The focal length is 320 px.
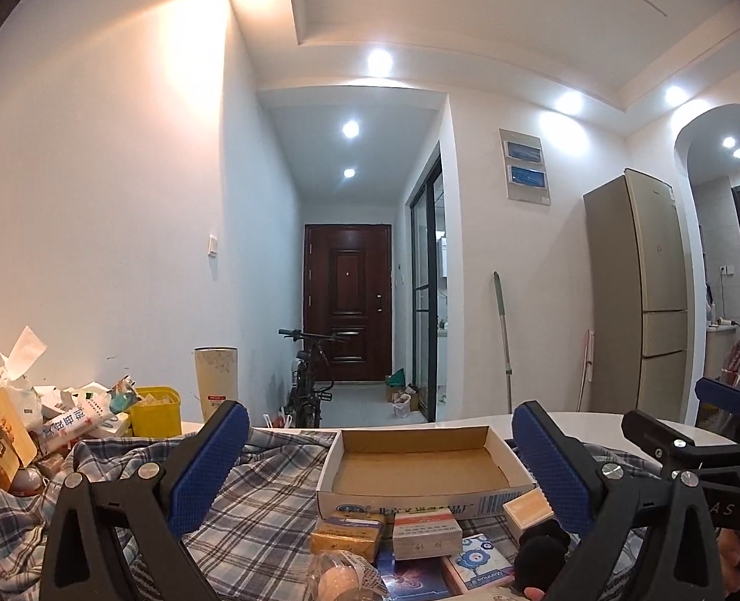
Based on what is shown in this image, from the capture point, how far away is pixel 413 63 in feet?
5.095

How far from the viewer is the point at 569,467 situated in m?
0.063

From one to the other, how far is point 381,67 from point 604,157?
5.899ft

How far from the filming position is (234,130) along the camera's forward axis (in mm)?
1435

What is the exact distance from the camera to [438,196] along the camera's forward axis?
2.669m

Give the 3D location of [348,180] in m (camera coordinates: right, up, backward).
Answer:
(-0.253, 1.385, -3.481)

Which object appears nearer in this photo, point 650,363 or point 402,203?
point 650,363

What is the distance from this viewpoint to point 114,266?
660mm

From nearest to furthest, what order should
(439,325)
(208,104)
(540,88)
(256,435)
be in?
(256,435), (208,104), (540,88), (439,325)

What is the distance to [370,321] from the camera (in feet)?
14.233

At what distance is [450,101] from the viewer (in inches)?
68.11

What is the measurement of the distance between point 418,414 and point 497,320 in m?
1.573

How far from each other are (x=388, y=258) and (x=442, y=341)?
1967 millimetres

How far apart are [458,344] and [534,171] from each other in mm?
1214

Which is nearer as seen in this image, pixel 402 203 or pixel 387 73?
pixel 387 73

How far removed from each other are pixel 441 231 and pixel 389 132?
974 mm

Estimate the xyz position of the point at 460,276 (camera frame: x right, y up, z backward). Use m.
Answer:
(0.501, 0.135, -1.710)

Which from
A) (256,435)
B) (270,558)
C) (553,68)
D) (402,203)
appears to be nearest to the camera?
(270,558)

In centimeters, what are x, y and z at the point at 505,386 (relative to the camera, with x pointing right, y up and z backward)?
(75.8, -48.1, -162.6)

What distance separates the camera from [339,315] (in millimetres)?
4312

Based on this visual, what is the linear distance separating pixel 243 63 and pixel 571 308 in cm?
245.7

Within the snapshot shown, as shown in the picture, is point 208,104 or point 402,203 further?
point 402,203

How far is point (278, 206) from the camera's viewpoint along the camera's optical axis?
273.7cm
